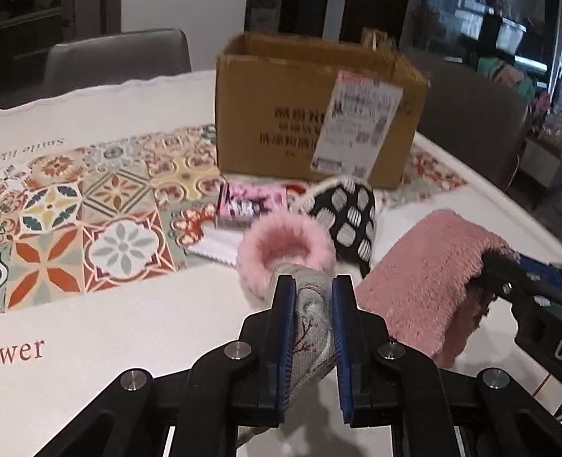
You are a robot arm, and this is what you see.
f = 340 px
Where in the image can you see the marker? I can't see the marker here.
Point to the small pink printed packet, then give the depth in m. column 251, row 205, 0.336 meters
